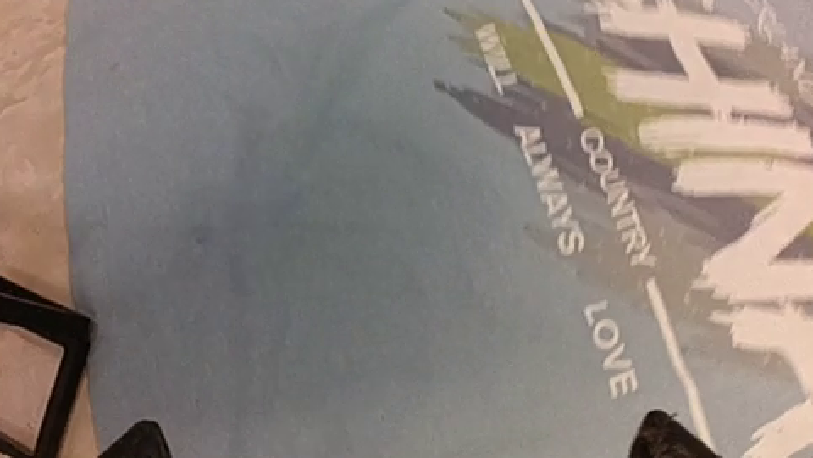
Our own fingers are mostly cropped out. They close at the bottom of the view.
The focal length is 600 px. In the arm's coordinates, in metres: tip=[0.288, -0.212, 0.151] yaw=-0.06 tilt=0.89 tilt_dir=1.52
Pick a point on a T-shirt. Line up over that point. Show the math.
T-shirt: pixel (471, 165)
Spot straight below the gripper: (401, 431)
Offset right in the image ≈ 0.036 m
Offset up in the image ≈ 0.121 m
Image right, in the arm's axes = (cos(yaw), sin(yaw)) = (cos(-0.06), sin(-0.06)) = (0.998, -0.060)
Image up, in the arm's axes = (-sin(yaw), cos(yaw)) = (0.060, 0.998)
Move = offset right · image right + offset up · image up = 0.036 · (0.998, -0.060) + 0.121 · (0.060, 0.998) = (0.043, 0.119) m
Goal = tip + move = (0.288, -0.212) + (0.043, 0.119) = (0.331, -0.093) m
Distance to move = √(0.043² + 0.119²) = 0.127 m
Already lined up (within 0.02 m)? 0.127 ≥ 0.02, so no
